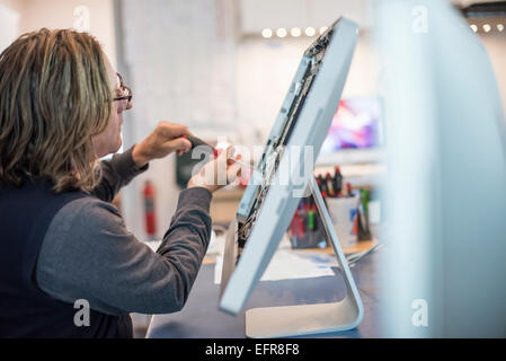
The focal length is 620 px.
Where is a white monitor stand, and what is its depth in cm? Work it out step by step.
Pixel: (311, 311)
Opposite edges: (285, 336), (340, 246)
Apparent size = √((340 - 285)² + (336 - 246)²) = 105 px
True size ≈ 18.2 cm
Distance from the camera = focal length · true size / apparent size = 620 · 18.2 / 105 = 107.5 cm
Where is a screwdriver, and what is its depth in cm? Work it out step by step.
Pixel: (211, 148)
Opposite edges: (183, 135), (251, 167)
Apparent size = √((251 - 183)² + (167 - 135)²) = 75 px
True size ≈ 16.2 cm
Distance from the camera = focal length · true size / apparent size = 620 · 16.2 / 75 = 133.9 cm
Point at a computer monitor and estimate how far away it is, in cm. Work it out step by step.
Pixel: (287, 165)
Opposite edges: (233, 314), (342, 18)
Apparent size = √((342 - 233)² + (314 - 18)²) = 315 px
True size ≈ 43.8 cm
Distance from the camera = focal length · true size / apparent size = 620 · 43.8 / 315 = 86.2 cm
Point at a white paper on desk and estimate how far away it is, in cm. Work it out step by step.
Pixel: (291, 265)
Opposite edges: (214, 271), (336, 263)
Apparent size = √((336 - 214)² + (271 - 263)²) = 122 px
True size ≈ 26.3 cm
Distance from the camera = focal length · true size / apparent size = 620 · 26.3 / 122 = 133.7 cm
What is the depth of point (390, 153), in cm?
90.4
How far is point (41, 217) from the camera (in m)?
0.925
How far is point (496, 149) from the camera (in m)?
0.910
